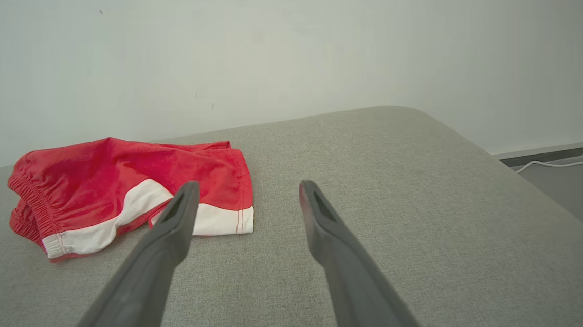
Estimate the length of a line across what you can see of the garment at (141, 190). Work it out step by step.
Actual span ≈ 26.5 cm
Edges: (14, 210), (250, 174)
Apparent span = √((250 - 14)² + (210 - 174)²) = 239 px
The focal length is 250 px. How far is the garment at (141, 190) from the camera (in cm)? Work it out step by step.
Distance = focal length · actual span / apparent span = 250 · 26.5 / 239 = 27.7 cm
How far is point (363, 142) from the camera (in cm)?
37.7
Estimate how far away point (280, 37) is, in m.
0.544
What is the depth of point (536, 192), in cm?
27.0
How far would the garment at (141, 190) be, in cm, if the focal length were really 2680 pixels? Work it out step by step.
Distance = focal length · actual span / apparent span = 2680 · 26.5 / 239 = 297.2 cm
